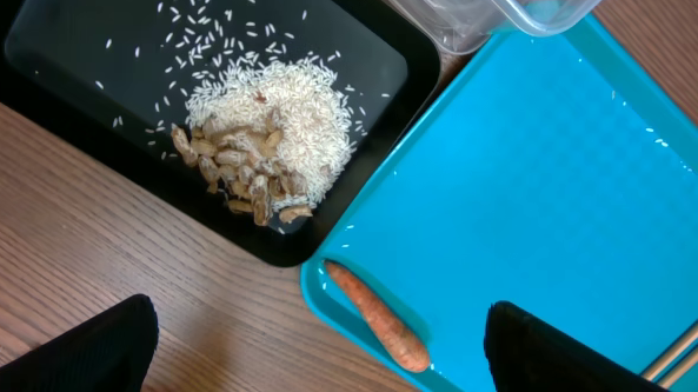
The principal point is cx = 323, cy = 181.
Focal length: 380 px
(1) Assuming camera axes x right, y down, z forward, what's the position vector of the carrot with respect to the gripper fingertips, in centimetres?
Solution: (6.7, 9.8, 21.1)
